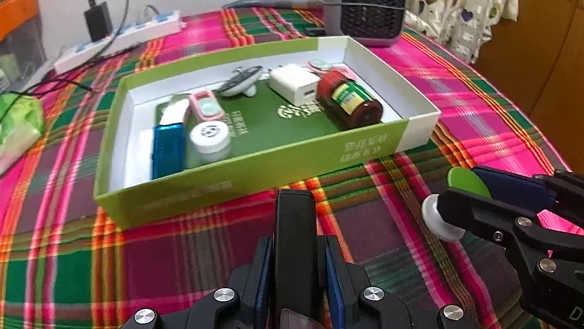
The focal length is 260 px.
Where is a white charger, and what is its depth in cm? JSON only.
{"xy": [294, 84], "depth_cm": 21.1}
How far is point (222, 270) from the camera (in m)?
0.13
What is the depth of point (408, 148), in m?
0.19
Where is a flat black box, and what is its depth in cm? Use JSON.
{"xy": [294, 240], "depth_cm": 10.5}
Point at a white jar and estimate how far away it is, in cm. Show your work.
Position in the image: (211, 138)
Opposite edges: (190, 146), (231, 136)
Size in the image = √((231 − 190)² + (146 − 136)²) = 42 px
True size ≈ 2.8 cm
Depth = focal length × true size ÷ size in the image = 260 × 2.8 ÷ 42 = 17.3 cm
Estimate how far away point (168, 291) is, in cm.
12.2
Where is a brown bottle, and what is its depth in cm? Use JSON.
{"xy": [352, 101], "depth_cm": 18.4}
